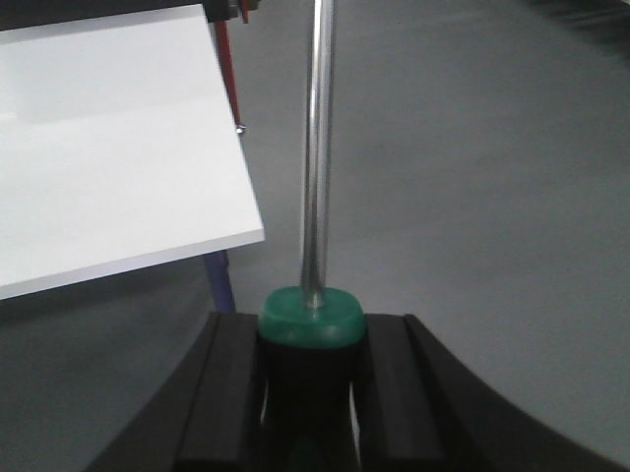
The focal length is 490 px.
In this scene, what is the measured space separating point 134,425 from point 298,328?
39 millimetres

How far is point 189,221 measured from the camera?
1.868 feet

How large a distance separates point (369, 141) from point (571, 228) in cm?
77.9

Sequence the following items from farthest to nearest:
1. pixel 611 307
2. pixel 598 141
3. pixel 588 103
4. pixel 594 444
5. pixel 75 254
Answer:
1. pixel 588 103
2. pixel 598 141
3. pixel 611 307
4. pixel 594 444
5. pixel 75 254

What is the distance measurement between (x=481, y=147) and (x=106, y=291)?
1420 millimetres

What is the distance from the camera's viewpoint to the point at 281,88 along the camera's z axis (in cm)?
220.5

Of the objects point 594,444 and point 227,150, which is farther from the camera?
point 594,444

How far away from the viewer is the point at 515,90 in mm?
2181

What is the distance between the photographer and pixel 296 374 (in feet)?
0.348

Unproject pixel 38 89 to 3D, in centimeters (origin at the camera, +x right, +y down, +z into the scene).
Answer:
(-44.1, -21.0, 79.6)

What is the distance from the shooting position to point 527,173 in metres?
1.775

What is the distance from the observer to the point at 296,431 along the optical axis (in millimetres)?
108

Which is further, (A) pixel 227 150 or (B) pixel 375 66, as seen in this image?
(B) pixel 375 66

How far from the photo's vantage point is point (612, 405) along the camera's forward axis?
1.159m

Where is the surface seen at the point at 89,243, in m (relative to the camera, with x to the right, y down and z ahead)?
(-0.249, 0.027, 0.549)

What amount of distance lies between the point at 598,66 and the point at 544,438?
8.885 feet

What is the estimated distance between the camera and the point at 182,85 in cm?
79.7
